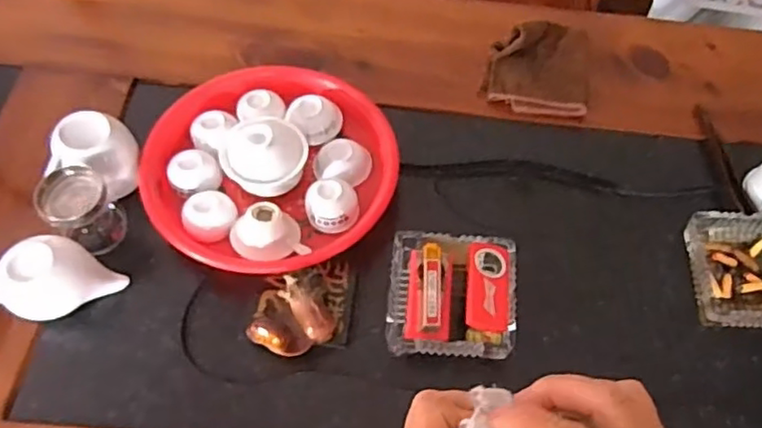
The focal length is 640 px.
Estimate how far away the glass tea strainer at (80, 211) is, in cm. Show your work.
Opposite edges: (42, 178), (123, 240)
True size ≈ 10.0 cm
Size in pixels = √((123 - 42)² + (240 - 178)²) = 102 px
Depth = focal length · true size / size in pixels = 640 · 10.0 / 102 = 62.7 cm
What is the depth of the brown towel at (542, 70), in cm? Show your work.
Opposite edges: (482, 86), (589, 85)
True size ≈ 12.7 cm
Size in pixels = √((589 - 482)² + (86 - 85)²) = 107 px
Depth = focal length · true size / size in pixels = 640 · 12.7 / 107 = 76.0 cm
